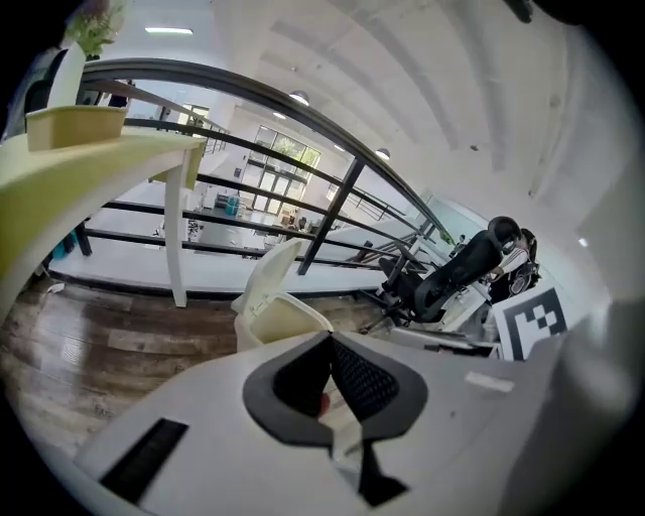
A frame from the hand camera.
In three-dimensional space, how far apart are the spot at pixel (462, 290) and the spot at pixel (318, 286)? Tell me briefly.
=> My estimate is 40.5 in.
For the spot at pixel (422, 316) and the spot at pixel (227, 249), whose distance to the camera is larger? Tell me briefly.
=> The spot at pixel (422, 316), by depth.
For my depth test, please say which of the spot at pixel (205, 360) and the spot at pixel (399, 122) is the farther object. Tell me briefly.
=> The more distant is the spot at pixel (399, 122).
Where along the depth axis is the spot at pixel (462, 290), counting from the camera? Tell me briefly.
=> Maybe 32.3 in.
Taking depth into account, what's the distance between the spot at pixel (227, 249) and the spot at pixel (321, 133)? Tell me briefly.
=> Around 29.0 in, point to point.
Tell me how far into the scene the spot at pixel (318, 286) sits, measured from the camera. Tell me briefly.
=> Its depth is about 44.0 in.
I need the actual distance from the spot at pixel (422, 316) to the spot at pixel (205, 360), not the on-screen one. Tell me briefly.
=> Looks like 47.7 in.
Distance of the spot at pixel (321, 133) from the lens? Tell me briefly.
=> Depth: 22.0 in.
